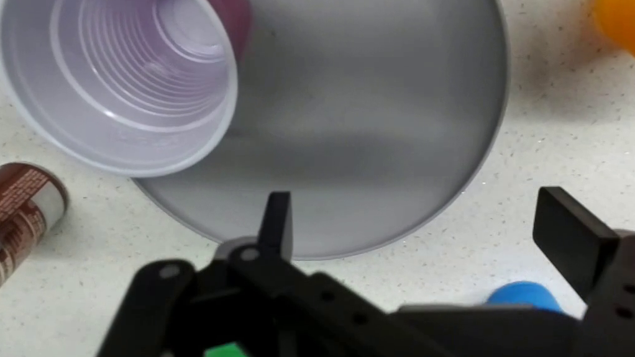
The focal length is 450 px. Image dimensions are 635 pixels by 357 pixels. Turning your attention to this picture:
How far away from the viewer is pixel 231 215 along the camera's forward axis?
1.151 feet

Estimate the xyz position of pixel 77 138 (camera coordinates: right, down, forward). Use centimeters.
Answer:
(-10.5, -1.8, 20.1)

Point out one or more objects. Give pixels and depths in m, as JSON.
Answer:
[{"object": "upright purple cup", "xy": [114, 62], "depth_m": 0.235}, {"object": "blue cup", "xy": [524, 294], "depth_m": 0.371}, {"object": "grey plate", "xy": [374, 92], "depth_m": 0.297}]

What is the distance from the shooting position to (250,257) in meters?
0.111

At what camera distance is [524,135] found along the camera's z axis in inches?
12.31

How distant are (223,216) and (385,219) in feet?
0.406

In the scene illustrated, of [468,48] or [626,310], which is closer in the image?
[626,310]

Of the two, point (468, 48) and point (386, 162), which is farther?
point (386, 162)

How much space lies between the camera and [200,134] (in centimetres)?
20.6

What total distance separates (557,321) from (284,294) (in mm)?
54

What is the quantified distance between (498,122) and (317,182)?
0.132 metres

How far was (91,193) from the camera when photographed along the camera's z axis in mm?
352

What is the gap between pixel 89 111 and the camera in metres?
0.213

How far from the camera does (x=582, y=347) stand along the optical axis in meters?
0.074

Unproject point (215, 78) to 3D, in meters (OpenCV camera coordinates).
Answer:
(-0.063, -0.062, 0.279)

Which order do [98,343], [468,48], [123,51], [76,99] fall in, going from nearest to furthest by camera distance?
1. [76,99]
2. [123,51]
3. [468,48]
4. [98,343]

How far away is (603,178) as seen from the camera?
1.077 feet

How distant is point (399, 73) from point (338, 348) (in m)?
0.233
